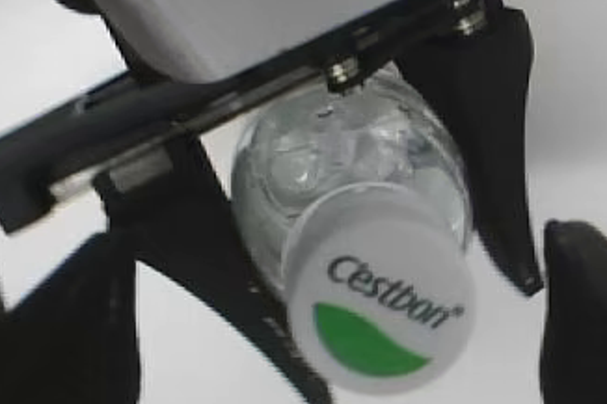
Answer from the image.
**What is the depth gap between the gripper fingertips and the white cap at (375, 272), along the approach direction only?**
That'd be 2.4 centimetres.

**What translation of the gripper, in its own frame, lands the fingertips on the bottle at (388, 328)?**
Move the gripper 0.8 centimetres to the right, 2.1 centimetres down and 2.1 centimetres forward.

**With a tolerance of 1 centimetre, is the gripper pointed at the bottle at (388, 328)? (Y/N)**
N

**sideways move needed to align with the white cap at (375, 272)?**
I'd say 0.5 centimetres to the right.

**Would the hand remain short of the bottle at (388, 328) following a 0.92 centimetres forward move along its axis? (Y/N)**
Y

